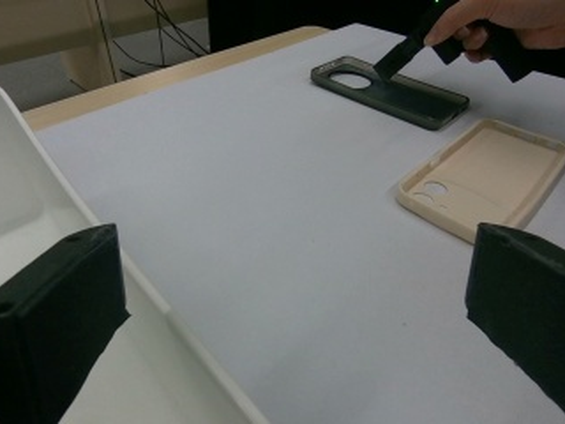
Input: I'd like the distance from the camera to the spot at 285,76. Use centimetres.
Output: approx. 47.2 centimetres
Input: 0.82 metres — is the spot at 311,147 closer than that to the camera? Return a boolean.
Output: true
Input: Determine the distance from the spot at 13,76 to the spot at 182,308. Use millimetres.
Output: approx. 2420 millimetres
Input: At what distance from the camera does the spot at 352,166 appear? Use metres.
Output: approx. 0.331 metres
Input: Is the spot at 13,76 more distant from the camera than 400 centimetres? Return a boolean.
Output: false
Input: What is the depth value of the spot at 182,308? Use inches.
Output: approx. 8.5 inches
